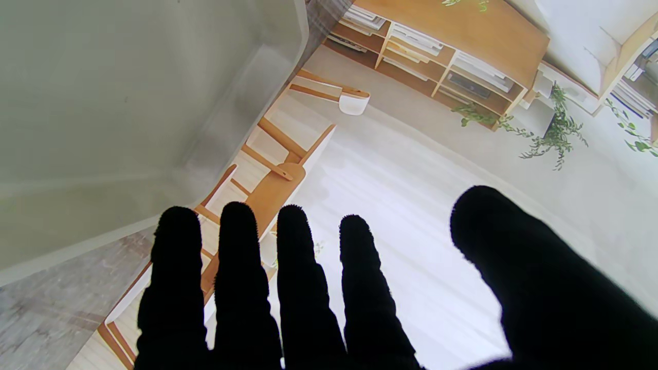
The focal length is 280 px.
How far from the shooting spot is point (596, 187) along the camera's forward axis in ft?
1.472

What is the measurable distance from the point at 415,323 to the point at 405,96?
35.8 centimetres

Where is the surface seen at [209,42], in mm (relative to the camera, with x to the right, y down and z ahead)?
(-89, -115, 222)

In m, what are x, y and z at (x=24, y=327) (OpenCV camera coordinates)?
(-0.265, 0.125, 0.243)

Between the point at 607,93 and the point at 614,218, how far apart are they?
0.257m

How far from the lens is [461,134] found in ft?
1.497

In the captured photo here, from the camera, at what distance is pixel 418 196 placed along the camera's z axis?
1.428 ft

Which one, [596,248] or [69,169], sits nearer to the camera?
[69,169]

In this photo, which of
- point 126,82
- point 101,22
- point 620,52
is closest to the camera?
point 101,22

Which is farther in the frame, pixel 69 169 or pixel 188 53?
pixel 188 53

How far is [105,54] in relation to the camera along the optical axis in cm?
15.0

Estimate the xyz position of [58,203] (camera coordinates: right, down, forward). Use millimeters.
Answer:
(-160, 10, 168)

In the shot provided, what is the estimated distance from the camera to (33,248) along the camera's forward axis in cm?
13.9

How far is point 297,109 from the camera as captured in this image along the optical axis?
0.491 meters

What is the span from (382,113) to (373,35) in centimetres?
16.5

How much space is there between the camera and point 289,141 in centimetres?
47.4

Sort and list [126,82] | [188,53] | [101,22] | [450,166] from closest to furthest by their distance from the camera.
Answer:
1. [101,22]
2. [126,82]
3. [188,53]
4. [450,166]

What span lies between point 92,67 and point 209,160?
172 mm

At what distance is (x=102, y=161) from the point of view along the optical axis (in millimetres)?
197

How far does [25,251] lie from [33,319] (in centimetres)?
18.4

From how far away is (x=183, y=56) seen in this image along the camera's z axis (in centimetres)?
20.5

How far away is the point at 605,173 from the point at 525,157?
150 millimetres

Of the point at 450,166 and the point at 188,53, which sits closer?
the point at 188,53
